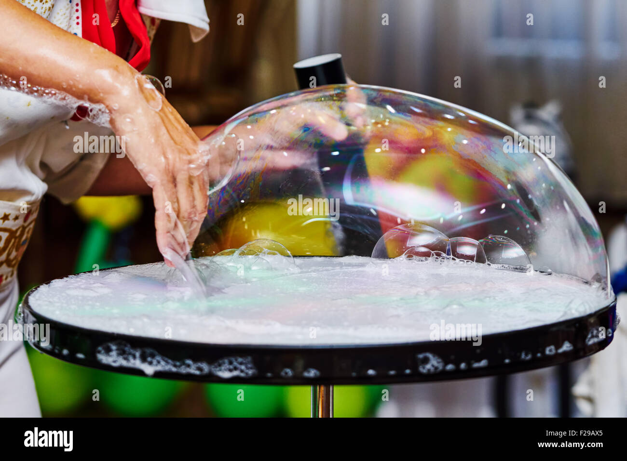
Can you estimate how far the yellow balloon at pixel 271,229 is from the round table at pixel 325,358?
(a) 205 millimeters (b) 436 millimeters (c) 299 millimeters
b
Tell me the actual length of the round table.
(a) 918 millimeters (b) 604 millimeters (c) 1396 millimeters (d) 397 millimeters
b
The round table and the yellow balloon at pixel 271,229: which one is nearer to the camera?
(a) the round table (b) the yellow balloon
a
